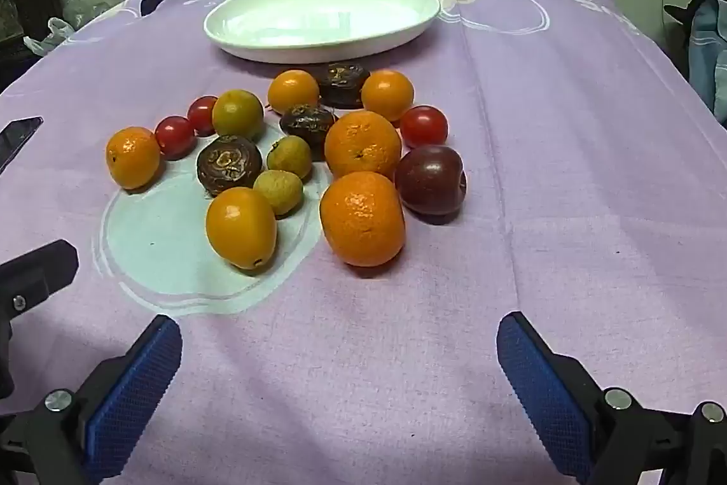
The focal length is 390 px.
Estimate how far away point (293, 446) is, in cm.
13.6
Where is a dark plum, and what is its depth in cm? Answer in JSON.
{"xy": [431, 180], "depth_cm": 19.3}
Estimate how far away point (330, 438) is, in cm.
13.7
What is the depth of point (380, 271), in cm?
19.1
